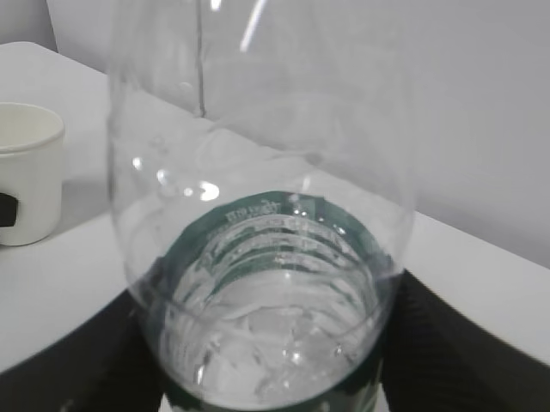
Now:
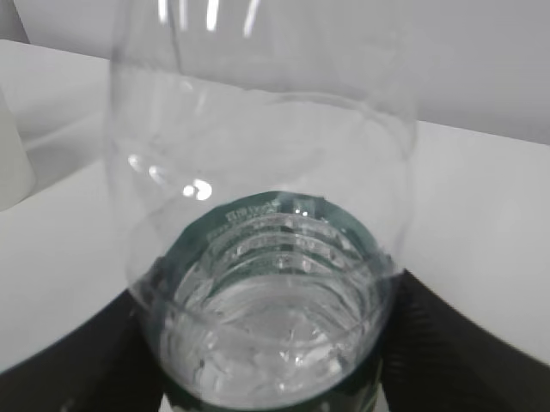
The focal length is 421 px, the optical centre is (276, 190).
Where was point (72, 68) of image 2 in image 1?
[100, 91]
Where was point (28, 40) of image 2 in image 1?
[57, 49]
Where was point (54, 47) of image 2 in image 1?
[80, 59]
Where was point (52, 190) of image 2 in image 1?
[82, 227]
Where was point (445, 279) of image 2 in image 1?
hidden
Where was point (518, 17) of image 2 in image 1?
[504, 143]
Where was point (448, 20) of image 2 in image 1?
[445, 130]
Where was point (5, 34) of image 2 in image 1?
[33, 37]
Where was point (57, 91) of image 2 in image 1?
[85, 116]
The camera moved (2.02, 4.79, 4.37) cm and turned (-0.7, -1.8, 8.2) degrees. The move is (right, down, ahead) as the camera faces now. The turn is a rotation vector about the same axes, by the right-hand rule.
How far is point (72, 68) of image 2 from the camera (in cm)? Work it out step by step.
Same point in image 1: (100, 91)
Lens distortion: small
Corrected for the turn = (100, 91) rotated by (0.7, 1.8, -8.2) degrees = (102, 112)
Disparity in y = 112 - 68 = 44 px
Pixels from centre = 112 - 190 = -78 px
Depth = (focal length · move down - pixels from centre · move ahead) / disparity = (421 · 4.79 - (-78) · 4.37) / 44 = (2016.59 - (-340.86)) / 44 = 2357.45 / 44 = 53.6 cm
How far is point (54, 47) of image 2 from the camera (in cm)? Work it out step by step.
Same point in image 1: (80, 59)
Lens distortion: small
Corrected for the turn = (80, 59) rotated by (0.7, 1.8, -8.2) degrees = (78, 83)
Disparity in y = 83 - 47 = 36 px
Pixels from centre = 83 - 190 = -107 px
Depth = (focal length · move down - pixels from centre · move ahead) / disparity = (421 · 4.79 - (-107) · 4.37) / 36 = (2016.59 - (-467.59)) / 36 = 2484.18 / 36 = 69.0 cm
